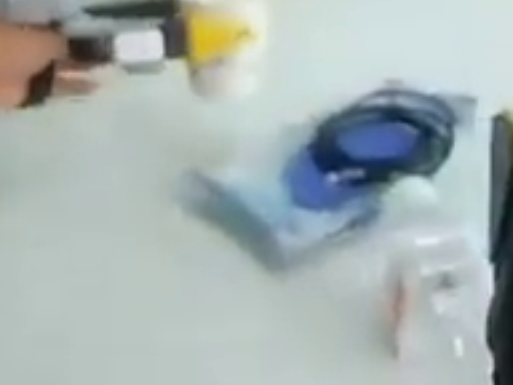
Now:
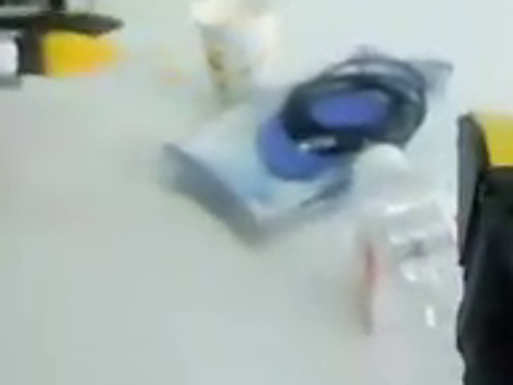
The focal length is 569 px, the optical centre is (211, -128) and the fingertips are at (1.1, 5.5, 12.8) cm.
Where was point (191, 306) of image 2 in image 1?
[214, 332]
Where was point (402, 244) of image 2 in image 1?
[431, 276]
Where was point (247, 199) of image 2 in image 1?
[273, 228]
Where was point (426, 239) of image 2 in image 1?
[455, 271]
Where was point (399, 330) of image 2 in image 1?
[427, 361]
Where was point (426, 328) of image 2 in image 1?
[454, 358]
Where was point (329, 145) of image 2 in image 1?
[358, 177]
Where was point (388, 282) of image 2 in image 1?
[417, 314]
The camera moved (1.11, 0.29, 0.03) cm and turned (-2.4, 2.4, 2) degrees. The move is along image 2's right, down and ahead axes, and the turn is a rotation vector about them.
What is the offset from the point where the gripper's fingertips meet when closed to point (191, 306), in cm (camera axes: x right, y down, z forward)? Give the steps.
In image 1: (214, 332)
Lens distortion: too large to triangulate
Depth by eye ~ 23.1 cm
Right of the camera ~ -1.0 cm
Down from the camera ~ 22.4 cm
From the fingertips = (right, down, depth) - fingertips = (-1.0, 22.4, 23.1) - (1.1, 5.5, 12.8) = (-2.1, 16.9, 10.3) cm
Would the fingertips close on that exact spot? no
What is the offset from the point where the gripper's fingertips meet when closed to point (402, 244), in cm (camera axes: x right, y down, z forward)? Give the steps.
In image 1: (431, 276)
Lens distortion: too large to triangulate
Depth by eye ~ 20.0 cm
Right of the camera ~ 8.4 cm
Down from the camera ~ 16.3 cm
From the fingertips = (right, down, depth) - fingertips = (8.4, 16.3, 20.0) - (1.1, 5.5, 12.8) = (7.3, 10.8, 7.2) cm
Would the fingertips close on that exact spot? no
